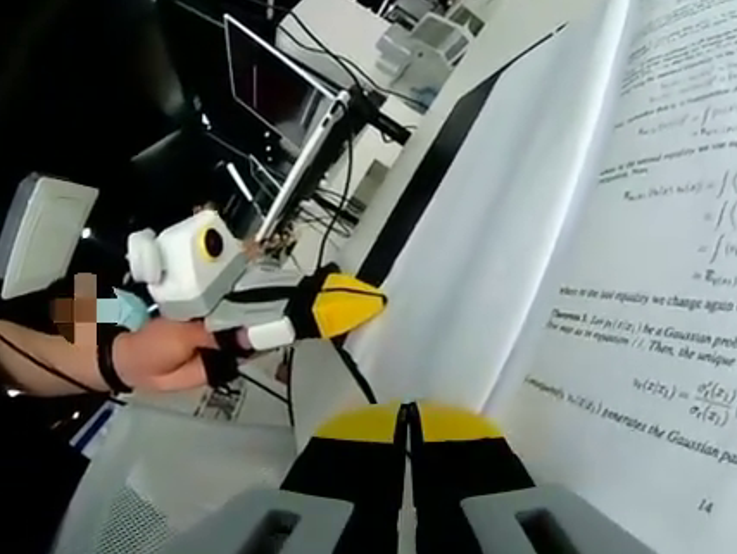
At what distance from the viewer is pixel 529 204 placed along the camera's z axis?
0.468ft

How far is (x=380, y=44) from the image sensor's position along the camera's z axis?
10.937 ft

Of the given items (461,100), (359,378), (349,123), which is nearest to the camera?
(359,378)

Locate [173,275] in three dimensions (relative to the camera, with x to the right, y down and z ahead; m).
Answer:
(-0.144, 0.001, 0.242)

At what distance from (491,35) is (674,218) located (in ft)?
1.868

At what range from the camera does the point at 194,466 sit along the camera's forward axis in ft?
0.809

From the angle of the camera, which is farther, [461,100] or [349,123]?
[349,123]

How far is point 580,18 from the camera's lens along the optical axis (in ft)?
0.588

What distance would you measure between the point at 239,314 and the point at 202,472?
13.8cm

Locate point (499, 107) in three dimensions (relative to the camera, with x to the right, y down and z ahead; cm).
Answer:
(10.4, -13.5, 25.6)

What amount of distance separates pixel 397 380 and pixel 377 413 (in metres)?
0.073

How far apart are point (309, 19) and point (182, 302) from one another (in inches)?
188.08

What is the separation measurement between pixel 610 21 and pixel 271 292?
0.300 m

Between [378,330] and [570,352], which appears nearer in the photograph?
[570,352]

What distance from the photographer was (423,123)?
21.34 inches

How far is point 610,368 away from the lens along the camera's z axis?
0.070 m

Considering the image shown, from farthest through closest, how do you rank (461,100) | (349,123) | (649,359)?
(349,123), (461,100), (649,359)

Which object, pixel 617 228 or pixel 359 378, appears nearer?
pixel 617 228

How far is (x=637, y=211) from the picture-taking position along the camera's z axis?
81mm

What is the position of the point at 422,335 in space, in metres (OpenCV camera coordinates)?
(0.026, 0.029, 0.178)

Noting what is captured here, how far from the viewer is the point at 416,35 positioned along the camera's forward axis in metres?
2.840

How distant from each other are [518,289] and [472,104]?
0.291 metres

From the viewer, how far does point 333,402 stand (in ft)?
0.828
